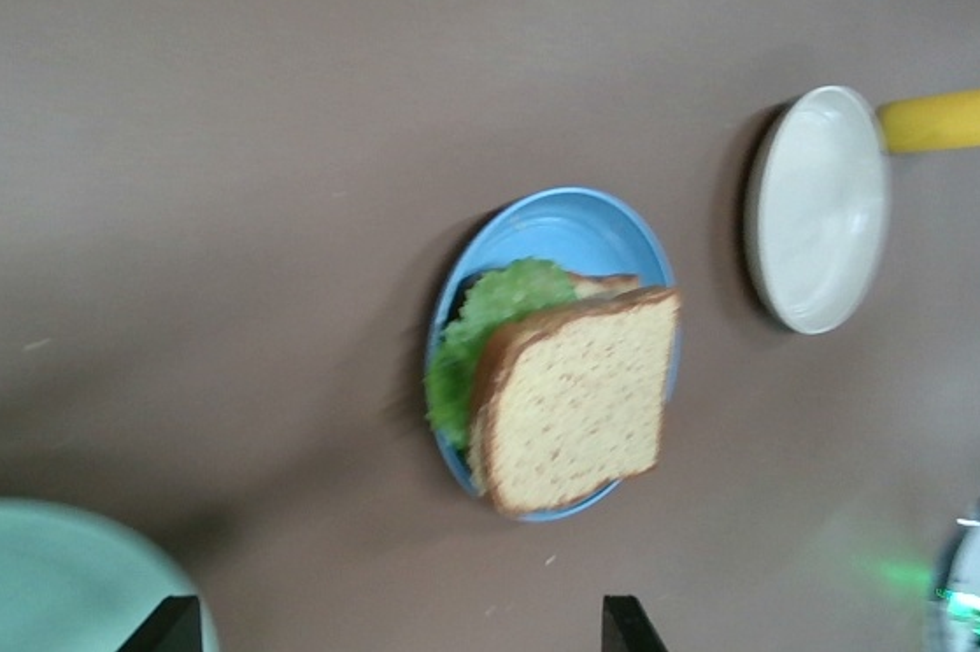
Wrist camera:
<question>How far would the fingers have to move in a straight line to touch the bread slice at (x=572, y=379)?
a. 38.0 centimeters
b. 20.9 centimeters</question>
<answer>b.</answer>
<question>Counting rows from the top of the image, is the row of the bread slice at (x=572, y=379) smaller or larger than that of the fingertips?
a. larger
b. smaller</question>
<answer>b.</answer>
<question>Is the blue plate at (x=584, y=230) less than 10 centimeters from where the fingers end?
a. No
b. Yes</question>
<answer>a.</answer>
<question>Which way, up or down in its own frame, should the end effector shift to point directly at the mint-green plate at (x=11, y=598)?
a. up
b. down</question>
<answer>b.</answer>
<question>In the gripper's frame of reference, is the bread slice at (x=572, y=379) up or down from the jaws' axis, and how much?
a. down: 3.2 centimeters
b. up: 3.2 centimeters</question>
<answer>b.</answer>
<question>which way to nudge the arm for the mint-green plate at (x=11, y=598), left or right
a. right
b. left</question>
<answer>b.</answer>
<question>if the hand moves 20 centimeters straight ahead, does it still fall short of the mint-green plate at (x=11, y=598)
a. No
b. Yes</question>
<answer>a.</answer>
